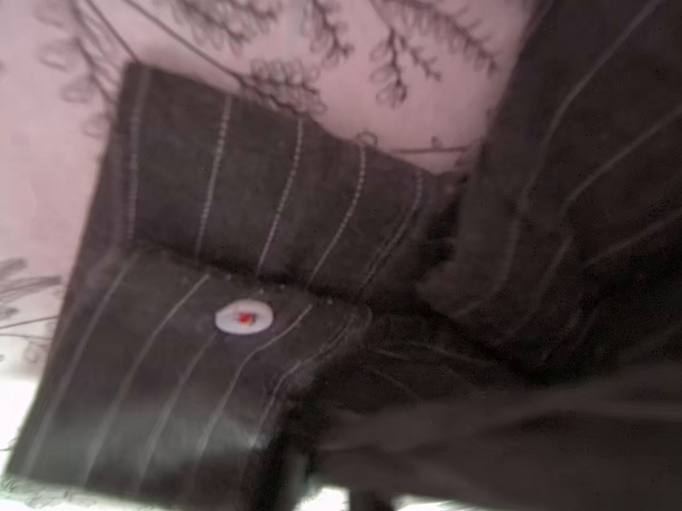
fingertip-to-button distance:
1.4 inches
